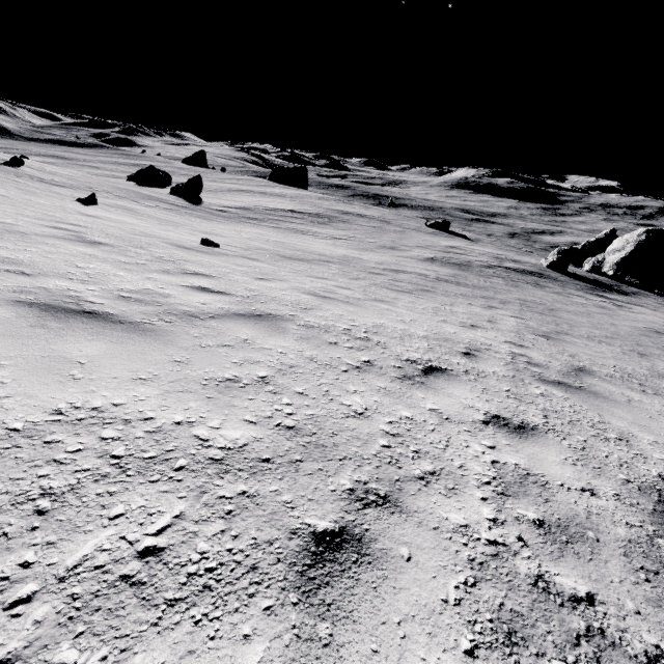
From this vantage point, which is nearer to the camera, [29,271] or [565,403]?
[29,271]

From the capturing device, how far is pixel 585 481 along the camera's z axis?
2506 mm

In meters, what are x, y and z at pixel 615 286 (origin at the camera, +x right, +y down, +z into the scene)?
(23.86, -3.80, 27.92)

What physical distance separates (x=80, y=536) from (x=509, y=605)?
65.9 inches

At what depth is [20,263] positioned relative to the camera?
3756 mm

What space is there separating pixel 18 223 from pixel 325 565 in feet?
25.5

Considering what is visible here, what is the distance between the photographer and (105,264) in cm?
474

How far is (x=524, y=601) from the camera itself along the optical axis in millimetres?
1411

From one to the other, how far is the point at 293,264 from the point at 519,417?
8.63 metres

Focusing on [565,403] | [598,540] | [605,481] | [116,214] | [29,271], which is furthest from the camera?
[116,214]

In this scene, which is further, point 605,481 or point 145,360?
point 605,481

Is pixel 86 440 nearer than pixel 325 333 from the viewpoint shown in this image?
Yes

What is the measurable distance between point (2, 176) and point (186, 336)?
1723 centimetres

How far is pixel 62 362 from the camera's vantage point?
6.89ft

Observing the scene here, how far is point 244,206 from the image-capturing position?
30.7m

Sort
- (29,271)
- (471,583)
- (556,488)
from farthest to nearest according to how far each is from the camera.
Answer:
(29,271) > (556,488) > (471,583)

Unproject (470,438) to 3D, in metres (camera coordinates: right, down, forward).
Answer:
(1.11, 0.85, 2.65)

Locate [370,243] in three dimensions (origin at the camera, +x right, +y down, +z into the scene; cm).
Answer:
(271, -617, 2311)

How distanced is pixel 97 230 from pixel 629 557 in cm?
946

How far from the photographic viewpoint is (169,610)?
1.02 metres

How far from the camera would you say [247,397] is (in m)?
2.33

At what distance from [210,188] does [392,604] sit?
5729 centimetres

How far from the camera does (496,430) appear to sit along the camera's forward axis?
291 cm
